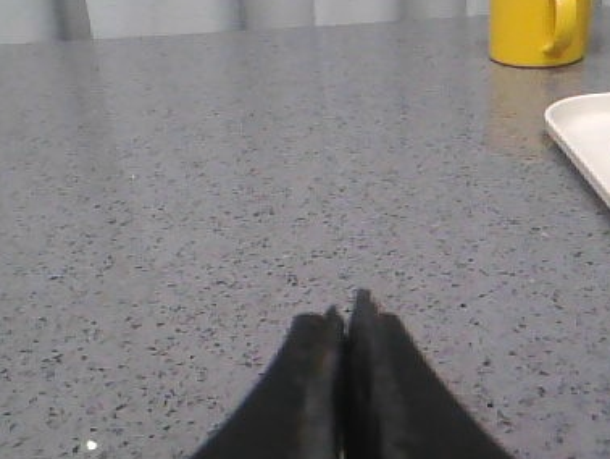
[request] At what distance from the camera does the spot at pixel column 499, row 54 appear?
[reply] 55.9 centimetres
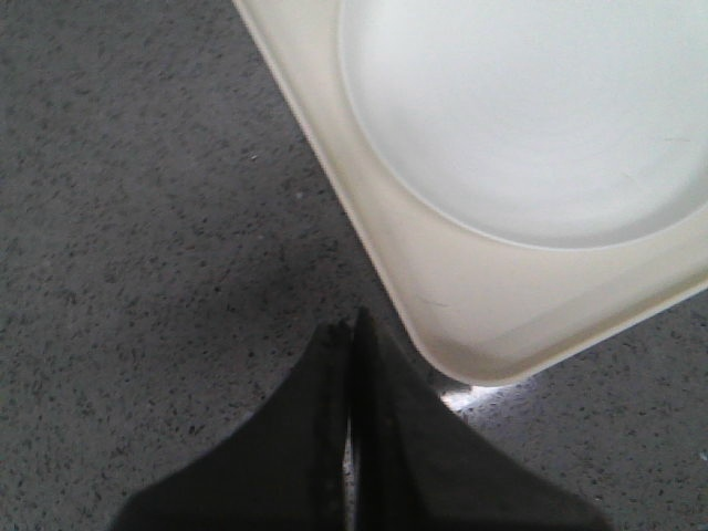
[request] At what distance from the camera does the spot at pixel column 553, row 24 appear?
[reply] 24.9 centimetres
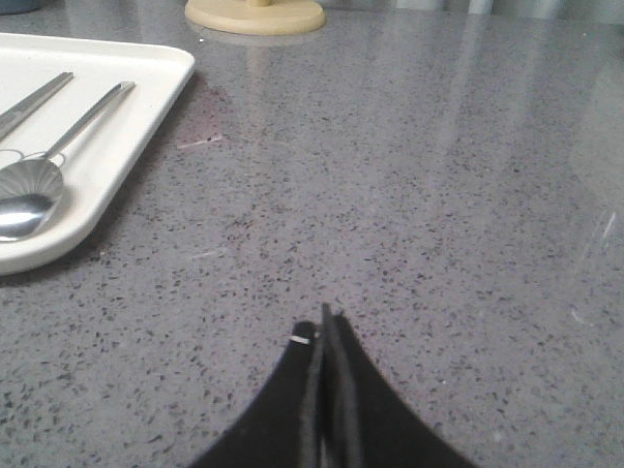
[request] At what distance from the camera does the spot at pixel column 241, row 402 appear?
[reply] 16.3 centimetres
